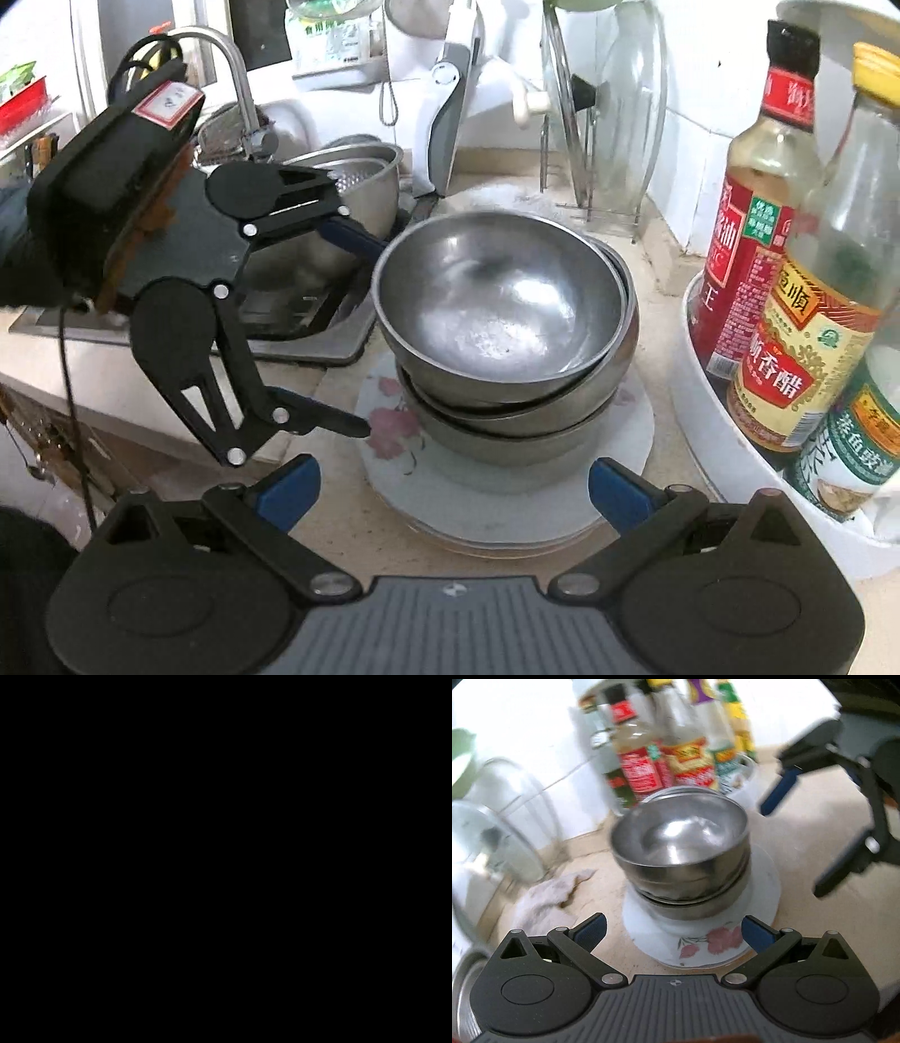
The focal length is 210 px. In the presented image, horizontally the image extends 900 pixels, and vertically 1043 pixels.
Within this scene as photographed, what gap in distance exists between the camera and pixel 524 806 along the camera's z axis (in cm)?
34.1

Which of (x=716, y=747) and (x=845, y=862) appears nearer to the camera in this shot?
(x=845, y=862)

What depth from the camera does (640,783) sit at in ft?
1.058

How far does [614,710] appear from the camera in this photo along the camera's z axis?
0.241 m

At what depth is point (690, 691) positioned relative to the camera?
25.4cm

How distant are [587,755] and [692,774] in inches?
10.07

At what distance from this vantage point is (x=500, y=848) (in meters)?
0.319

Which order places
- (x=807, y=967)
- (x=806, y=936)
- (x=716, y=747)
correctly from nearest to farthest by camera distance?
(x=807, y=967), (x=806, y=936), (x=716, y=747)

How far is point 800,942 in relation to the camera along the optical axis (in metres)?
0.082

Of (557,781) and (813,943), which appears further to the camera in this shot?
(557,781)

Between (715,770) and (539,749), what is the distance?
356 mm

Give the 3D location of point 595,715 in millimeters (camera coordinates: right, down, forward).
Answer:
(-147, -279, 284)

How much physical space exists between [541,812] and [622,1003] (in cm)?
45.1

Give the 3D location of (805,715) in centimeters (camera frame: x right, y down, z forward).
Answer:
(37.8, -44.8, 39.7)

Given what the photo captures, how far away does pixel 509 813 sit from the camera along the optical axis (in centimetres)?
33.0

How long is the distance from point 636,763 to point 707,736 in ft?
0.434

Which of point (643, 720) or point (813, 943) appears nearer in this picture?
point (813, 943)

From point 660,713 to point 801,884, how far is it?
307 millimetres

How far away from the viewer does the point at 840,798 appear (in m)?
0.297

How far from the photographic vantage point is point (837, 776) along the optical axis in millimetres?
353

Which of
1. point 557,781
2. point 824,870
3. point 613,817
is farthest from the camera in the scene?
point 613,817

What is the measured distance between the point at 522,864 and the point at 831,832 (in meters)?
0.607

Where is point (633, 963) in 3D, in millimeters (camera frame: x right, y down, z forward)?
(-47, 104, 211)
